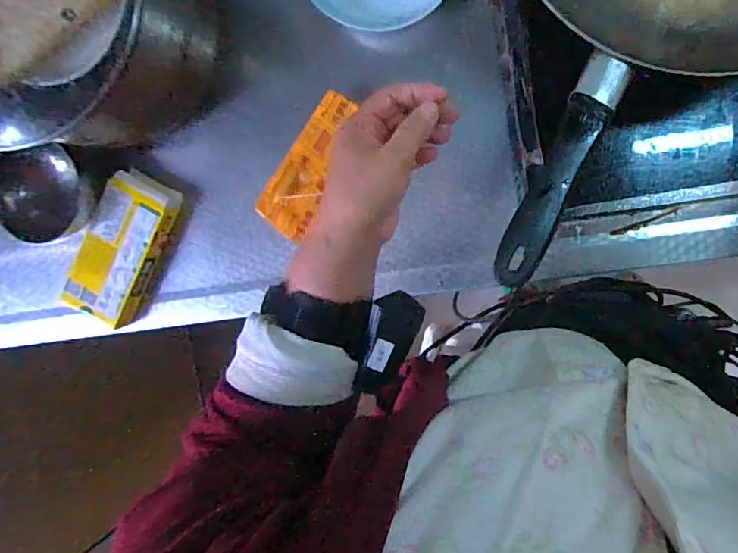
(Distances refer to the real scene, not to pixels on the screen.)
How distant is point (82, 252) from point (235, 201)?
0.169 meters

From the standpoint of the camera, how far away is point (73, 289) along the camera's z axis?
63.7cm

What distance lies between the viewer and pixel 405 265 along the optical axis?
527mm

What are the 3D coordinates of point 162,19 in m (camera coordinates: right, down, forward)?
(-0.175, -0.229, 0.486)

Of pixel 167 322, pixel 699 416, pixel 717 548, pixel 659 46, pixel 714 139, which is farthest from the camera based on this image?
pixel 167 322

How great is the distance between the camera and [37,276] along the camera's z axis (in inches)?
27.35

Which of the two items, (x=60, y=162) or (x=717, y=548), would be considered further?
(x=60, y=162)

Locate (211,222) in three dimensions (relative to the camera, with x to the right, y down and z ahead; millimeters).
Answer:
(-166, -63, 614)

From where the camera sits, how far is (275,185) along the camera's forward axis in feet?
1.814

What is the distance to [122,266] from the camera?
2.036 feet

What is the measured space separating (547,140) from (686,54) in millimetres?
140

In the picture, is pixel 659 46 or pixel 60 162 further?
pixel 60 162

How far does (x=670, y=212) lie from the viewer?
445 mm

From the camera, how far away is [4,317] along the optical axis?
71.4 centimetres

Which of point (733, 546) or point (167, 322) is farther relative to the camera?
point (167, 322)

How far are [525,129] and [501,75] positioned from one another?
0.200 ft

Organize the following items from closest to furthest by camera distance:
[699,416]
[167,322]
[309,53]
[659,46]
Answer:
[699,416] → [659,46] → [309,53] → [167,322]

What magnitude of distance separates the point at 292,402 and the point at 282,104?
371 millimetres

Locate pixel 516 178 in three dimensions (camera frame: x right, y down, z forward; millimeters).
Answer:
(147, -98, 486)

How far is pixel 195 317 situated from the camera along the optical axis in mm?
680

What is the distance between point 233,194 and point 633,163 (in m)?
0.428

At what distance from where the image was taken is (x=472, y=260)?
0.505m

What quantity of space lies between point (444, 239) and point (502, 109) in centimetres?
14.2
